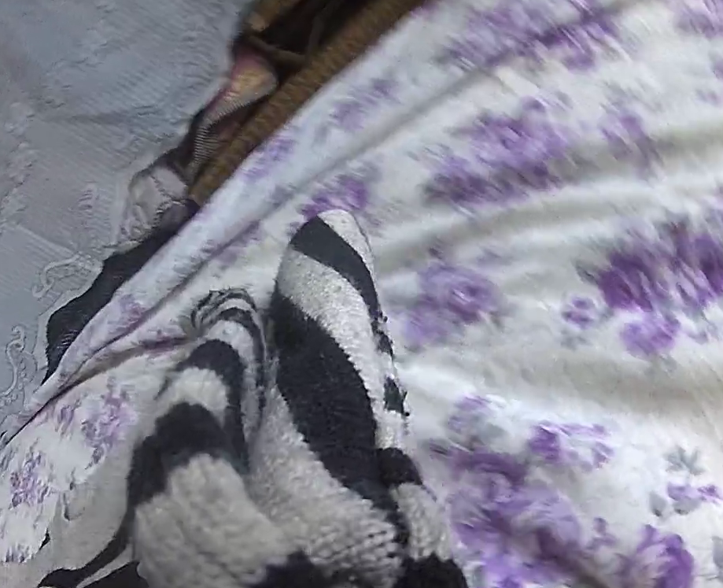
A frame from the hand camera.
The camera sees the spot at 427,160 at a depth of 0.217 meters.
The spot at 68,427 appears at a camera distance of 0.350 meters.
Looking at the spot at 276,245 and the spot at 564,242, the camera sits closer to the spot at 564,242.
Of the spot at 334,134 and the spot at 662,210, the one farther from the camera is the spot at 334,134.
The camera is separated from the spot at 351,104 by 0.270 meters.
The estimated distance from the spot at 276,245 to the spot at 68,427 is 0.259 meters.
